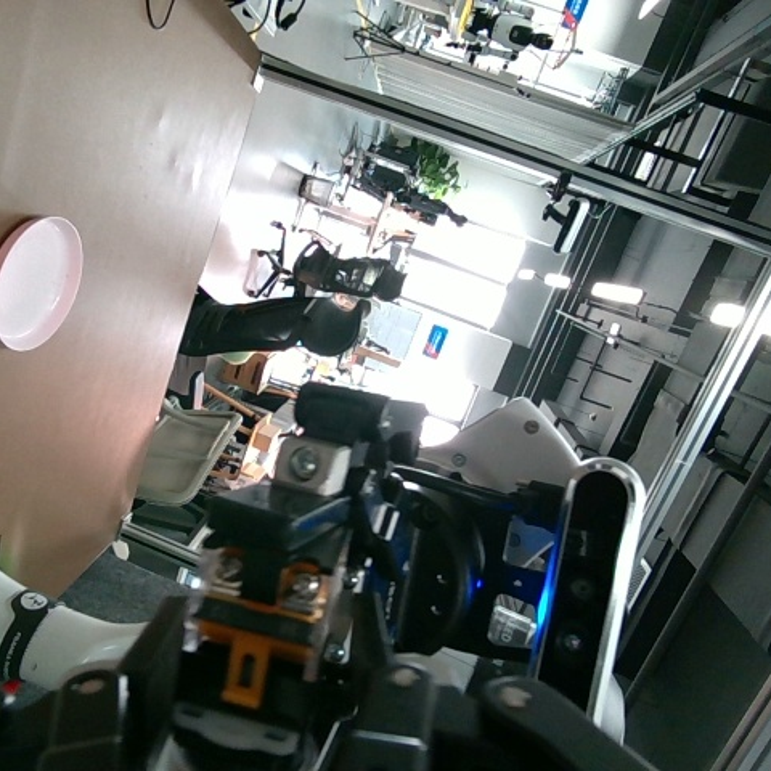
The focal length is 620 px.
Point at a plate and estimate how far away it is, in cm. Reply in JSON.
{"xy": [34, 280], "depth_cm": 84.0}
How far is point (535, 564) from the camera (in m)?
0.246
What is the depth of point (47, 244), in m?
0.839
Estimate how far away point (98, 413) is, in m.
1.231
